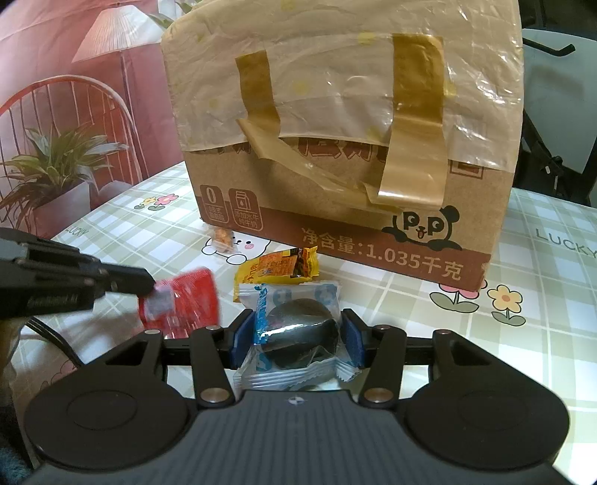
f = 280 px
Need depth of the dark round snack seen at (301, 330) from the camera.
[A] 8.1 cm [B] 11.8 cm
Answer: B
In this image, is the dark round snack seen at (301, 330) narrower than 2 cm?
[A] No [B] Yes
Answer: A
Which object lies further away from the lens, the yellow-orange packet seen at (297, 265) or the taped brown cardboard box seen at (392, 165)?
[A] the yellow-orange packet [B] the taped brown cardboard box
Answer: A
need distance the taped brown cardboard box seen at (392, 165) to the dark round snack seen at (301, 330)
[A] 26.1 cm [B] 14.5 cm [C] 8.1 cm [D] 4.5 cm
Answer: C
